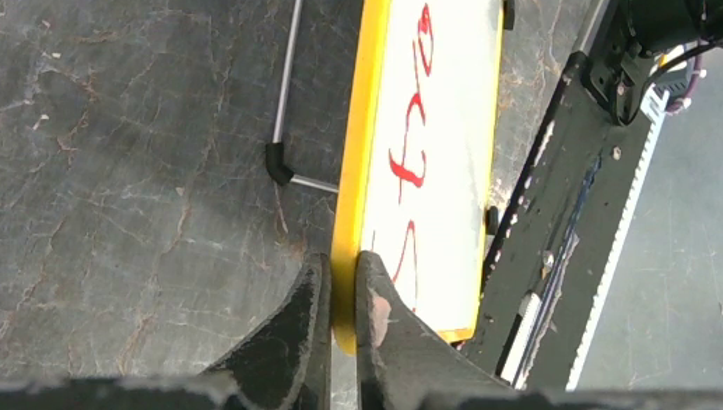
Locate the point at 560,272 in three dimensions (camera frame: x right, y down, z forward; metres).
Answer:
(0.157, 0.053, 0.481)

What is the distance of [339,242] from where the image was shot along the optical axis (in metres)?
0.14

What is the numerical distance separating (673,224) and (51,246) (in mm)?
535

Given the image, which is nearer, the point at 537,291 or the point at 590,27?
the point at 537,291

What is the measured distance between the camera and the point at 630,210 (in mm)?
541

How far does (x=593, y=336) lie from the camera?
0.50 m

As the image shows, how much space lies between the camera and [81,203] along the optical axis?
29.3 centimetres

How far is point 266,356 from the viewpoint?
0.09 m

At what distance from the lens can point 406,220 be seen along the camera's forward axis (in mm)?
188

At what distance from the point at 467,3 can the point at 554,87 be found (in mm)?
244

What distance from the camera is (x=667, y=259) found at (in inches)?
22.45

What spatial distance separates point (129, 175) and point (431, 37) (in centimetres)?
18.0

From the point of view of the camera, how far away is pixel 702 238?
1.996ft

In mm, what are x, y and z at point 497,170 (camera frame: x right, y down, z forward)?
(101, -26, 454)

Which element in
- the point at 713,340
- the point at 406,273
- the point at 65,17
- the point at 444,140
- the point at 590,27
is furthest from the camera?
the point at 713,340

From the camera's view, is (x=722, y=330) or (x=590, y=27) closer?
(x=590, y=27)

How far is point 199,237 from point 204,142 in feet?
0.17

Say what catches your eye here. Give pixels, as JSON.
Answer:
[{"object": "grey wire bracket", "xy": [288, 63]}]
